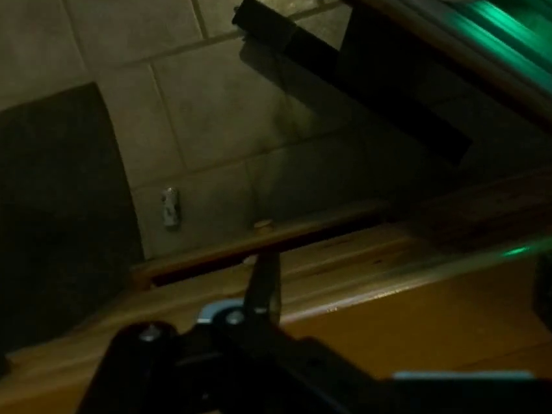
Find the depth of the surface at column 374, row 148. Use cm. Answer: 127.4 centimetres.
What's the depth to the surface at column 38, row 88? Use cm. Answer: 132.7 centimetres.
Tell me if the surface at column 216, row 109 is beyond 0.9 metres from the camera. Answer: Yes.
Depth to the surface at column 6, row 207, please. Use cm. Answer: 135.9 centimetres.
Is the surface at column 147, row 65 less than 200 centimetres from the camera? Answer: Yes.
